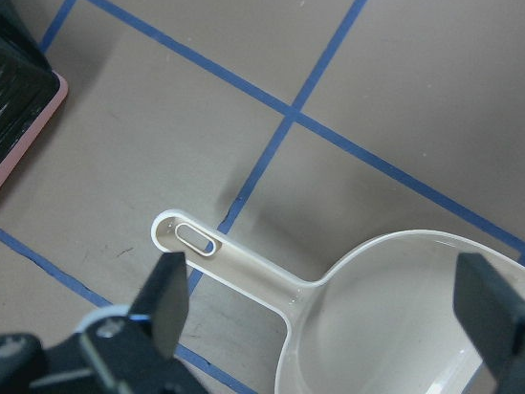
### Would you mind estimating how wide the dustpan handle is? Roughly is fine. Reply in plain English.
The dustpan handle is approximately 4 cm in width.

